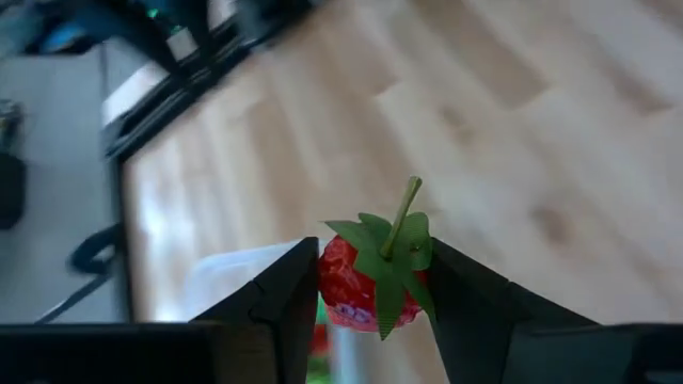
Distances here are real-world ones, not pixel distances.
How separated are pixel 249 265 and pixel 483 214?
0.25 metres

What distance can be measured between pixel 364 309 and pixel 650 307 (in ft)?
0.80

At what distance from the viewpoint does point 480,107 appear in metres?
0.32

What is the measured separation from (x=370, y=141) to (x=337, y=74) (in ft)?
0.35

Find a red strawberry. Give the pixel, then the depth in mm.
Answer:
[358, 288], 85 mm

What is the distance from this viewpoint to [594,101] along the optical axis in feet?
0.90

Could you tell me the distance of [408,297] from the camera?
0.289 ft

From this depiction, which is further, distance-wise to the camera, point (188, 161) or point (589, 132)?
point (188, 161)

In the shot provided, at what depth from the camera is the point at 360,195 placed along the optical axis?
35.0cm

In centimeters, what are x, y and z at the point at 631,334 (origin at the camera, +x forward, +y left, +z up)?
(3.7, -3.1, -1.5)

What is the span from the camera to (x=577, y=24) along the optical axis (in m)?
0.29

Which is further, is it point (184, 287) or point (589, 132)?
point (184, 287)

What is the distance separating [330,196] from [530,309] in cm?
30.9

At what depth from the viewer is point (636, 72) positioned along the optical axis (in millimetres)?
265

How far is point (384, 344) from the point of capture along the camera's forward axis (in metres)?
0.30

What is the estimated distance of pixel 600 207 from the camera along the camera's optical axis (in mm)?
252

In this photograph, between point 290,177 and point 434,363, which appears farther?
point 290,177

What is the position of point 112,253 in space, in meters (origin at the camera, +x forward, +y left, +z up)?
(0.494, 0.334, -0.083)
